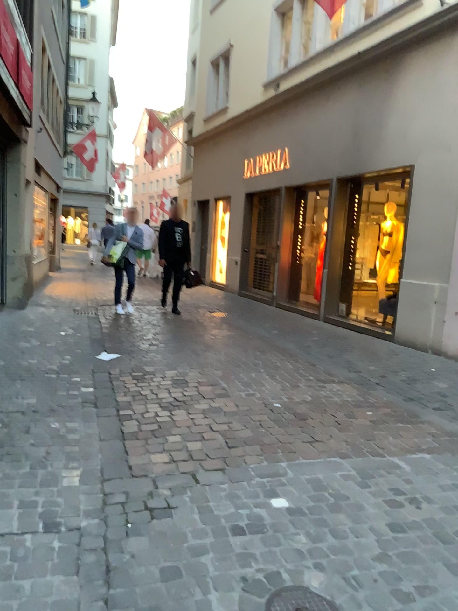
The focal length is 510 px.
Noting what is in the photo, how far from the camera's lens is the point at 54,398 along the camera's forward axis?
3861mm

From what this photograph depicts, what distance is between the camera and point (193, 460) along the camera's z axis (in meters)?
2.88

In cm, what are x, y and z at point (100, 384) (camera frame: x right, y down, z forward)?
(-108, 72, 432)

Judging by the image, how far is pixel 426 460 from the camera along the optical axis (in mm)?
3076

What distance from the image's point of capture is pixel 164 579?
6.15 feet

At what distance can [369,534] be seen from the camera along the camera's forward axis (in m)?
2.22

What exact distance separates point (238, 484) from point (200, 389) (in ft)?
5.58

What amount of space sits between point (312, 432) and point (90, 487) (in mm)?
1533

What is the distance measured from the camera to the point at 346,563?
2.01 m

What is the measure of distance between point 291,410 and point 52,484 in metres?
1.88

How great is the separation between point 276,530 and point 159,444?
1080mm

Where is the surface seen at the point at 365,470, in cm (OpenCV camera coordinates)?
(78, 97, 288)

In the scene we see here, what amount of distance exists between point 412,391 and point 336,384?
673 mm

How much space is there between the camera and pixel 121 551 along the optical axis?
6.68 ft

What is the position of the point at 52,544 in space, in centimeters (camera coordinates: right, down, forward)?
(-71, 99, 205)

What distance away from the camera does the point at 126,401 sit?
3908 millimetres

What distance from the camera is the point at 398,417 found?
12.6 ft
